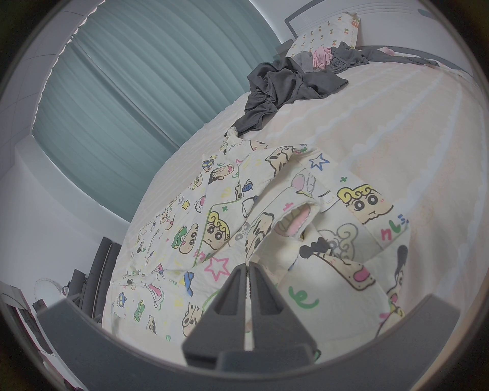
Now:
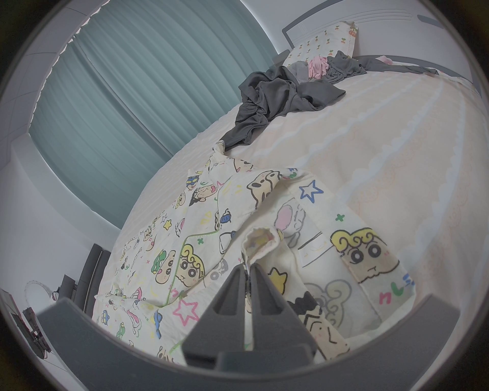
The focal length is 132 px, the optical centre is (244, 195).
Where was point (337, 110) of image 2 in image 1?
[340, 98]
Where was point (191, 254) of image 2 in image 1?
[217, 219]
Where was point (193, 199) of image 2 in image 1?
[212, 178]
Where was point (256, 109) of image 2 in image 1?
[265, 98]
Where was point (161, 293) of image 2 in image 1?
[185, 261]
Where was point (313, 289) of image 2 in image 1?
[326, 234]
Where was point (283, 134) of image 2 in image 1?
[291, 119]
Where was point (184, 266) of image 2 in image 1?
[211, 231]
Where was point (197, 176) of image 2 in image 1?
[212, 160]
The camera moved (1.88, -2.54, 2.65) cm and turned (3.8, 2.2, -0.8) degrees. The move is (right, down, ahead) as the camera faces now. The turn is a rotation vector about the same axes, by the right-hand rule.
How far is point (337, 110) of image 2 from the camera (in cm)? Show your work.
Same point in image 1: (340, 98)
Lens distortion: too large to triangulate
Depth by eye ≈ 18.9 cm
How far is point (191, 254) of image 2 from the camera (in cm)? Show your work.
Same point in image 1: (217, 219)
Lens distortion: too large to triangulate
Depth by eye ≈ 13.7 cm
